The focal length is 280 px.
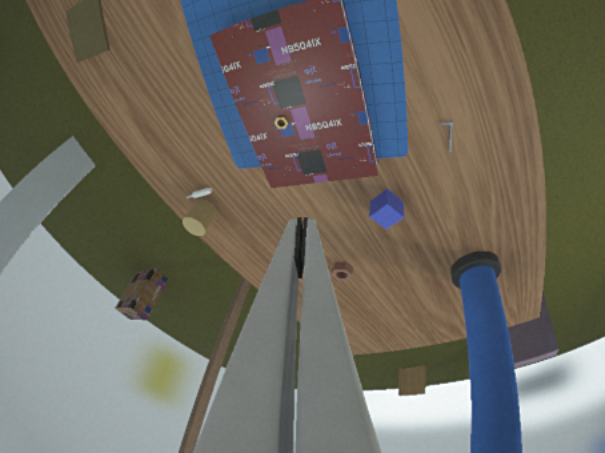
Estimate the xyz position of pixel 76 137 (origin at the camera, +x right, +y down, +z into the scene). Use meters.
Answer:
(-1.607, -0.544, 1.492)

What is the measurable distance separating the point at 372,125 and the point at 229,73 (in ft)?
0.539

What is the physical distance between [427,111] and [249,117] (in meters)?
0.192

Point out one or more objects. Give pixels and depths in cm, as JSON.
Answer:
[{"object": "cylinder", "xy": [199, 217], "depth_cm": 41.4}, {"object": "cube", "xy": [387, 209], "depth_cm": 33.3}, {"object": "hex key", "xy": [451, 131], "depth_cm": 26.8}, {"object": "nut", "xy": [279, 124], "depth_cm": 28.3}, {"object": "book", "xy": [303, 88], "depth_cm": 25.2}]

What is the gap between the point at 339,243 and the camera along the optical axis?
442 millimetres

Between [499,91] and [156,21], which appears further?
[156,21]

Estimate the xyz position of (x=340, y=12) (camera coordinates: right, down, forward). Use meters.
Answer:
(0.029, -0.181, 0.192)

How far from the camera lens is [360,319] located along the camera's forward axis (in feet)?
2.022

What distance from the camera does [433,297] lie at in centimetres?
50.6

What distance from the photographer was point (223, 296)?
2446 millimetres

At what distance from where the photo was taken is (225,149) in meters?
0.361

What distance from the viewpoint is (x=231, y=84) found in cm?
26.4

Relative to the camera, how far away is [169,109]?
333 mm

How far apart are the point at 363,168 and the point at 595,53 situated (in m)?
1.233

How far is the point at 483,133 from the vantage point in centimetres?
26.2

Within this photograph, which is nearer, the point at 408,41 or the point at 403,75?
the point at 408,41

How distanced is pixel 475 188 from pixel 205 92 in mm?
361
